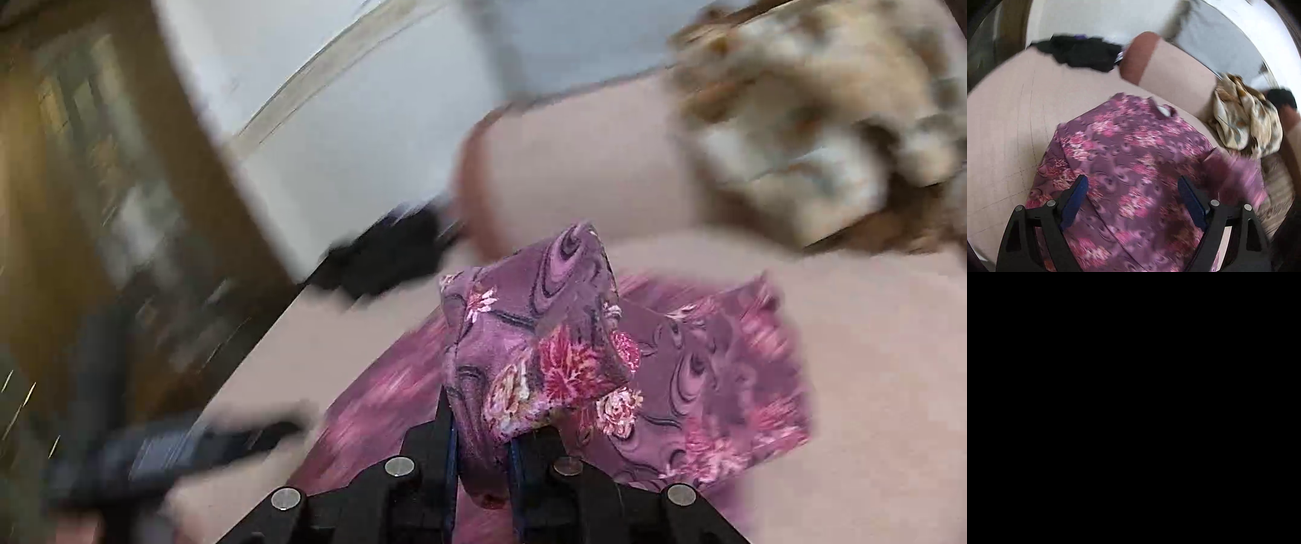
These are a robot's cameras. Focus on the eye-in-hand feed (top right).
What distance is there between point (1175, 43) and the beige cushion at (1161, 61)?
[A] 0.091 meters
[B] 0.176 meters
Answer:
B
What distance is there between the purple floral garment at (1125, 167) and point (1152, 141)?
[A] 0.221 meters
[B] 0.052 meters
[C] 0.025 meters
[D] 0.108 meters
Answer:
D
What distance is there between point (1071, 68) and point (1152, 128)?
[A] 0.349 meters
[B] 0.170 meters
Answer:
A
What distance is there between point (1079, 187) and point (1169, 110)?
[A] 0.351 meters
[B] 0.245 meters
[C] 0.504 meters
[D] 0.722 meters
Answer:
A
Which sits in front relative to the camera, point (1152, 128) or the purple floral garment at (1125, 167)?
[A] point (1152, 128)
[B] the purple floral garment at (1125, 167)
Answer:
B
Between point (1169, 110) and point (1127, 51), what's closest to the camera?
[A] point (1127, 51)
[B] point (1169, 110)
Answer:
B
